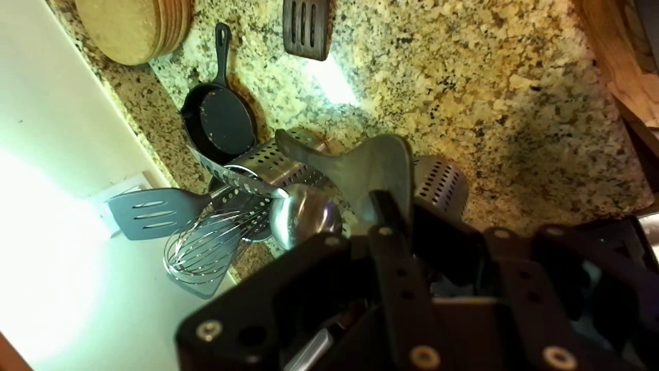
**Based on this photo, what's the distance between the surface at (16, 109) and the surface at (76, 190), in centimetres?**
Roughly 14.5 cm in a straight line.

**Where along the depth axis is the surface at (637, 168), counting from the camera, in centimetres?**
I'd estimate 46.8 cm.

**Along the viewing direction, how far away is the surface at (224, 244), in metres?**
Maybe 0.526 m.

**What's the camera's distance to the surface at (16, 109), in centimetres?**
56.8 cm.

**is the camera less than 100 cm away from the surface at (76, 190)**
yes

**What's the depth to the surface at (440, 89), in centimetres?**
About 52.7 cm.

